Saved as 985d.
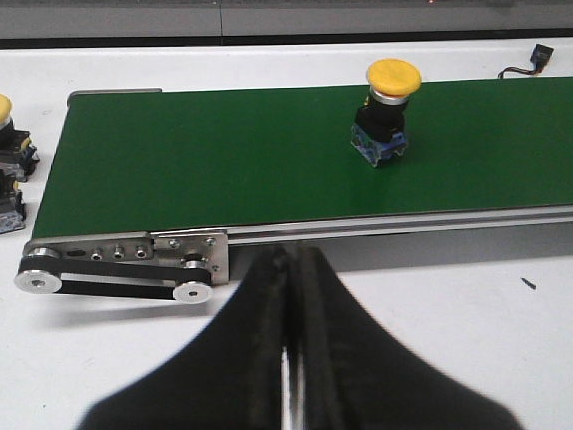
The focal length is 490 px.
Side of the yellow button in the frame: right.
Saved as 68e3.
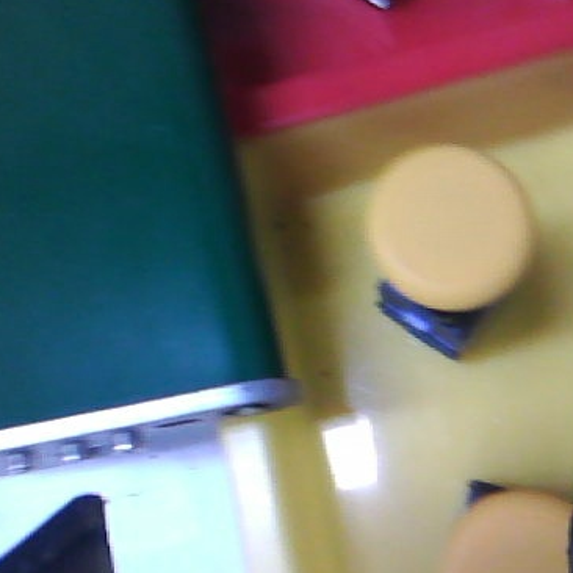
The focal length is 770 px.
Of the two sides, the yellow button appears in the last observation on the right.
